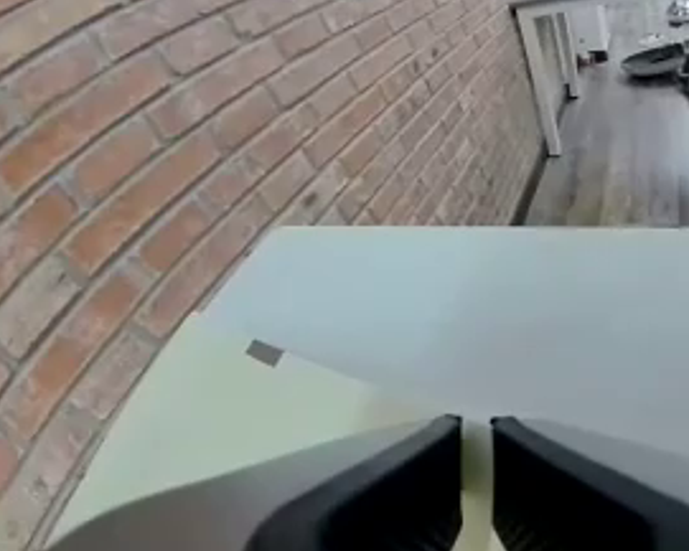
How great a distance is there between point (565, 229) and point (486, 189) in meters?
0.92

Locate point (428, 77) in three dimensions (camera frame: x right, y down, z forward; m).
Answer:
(0.191, -0.500, 0.876)

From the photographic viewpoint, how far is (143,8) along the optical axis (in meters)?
0.43

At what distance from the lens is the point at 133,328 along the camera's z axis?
19.17 inches

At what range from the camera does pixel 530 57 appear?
132.1 centimetres

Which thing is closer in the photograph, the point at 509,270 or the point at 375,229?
the point at 509,270

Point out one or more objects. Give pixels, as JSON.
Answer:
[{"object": "folder", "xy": [189, 435]}]

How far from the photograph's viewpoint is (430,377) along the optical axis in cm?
29.6

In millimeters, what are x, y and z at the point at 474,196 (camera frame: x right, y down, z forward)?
(386, -240, 1100)

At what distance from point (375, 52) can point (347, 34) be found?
8.4 centimetres

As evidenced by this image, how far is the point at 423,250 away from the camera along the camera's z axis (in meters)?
0.40

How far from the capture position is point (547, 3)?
1104 millimetres

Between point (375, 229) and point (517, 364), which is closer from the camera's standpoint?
point (517, 364)

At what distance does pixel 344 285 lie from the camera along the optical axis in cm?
43.1

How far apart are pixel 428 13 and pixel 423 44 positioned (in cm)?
10.0

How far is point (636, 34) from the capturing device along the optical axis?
80.87 inches

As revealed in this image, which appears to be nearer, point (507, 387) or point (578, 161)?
point (507, 387)

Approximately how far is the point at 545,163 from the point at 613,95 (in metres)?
0.78
